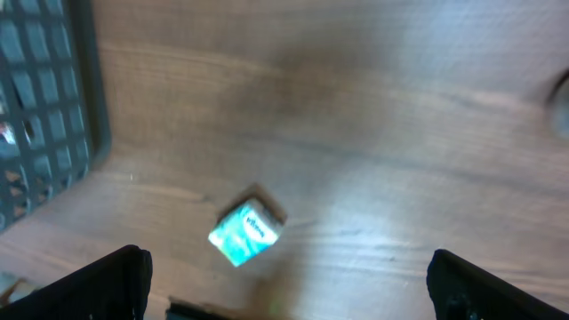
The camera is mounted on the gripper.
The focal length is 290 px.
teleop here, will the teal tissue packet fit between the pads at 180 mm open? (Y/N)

Y.

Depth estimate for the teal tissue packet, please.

322 mm.

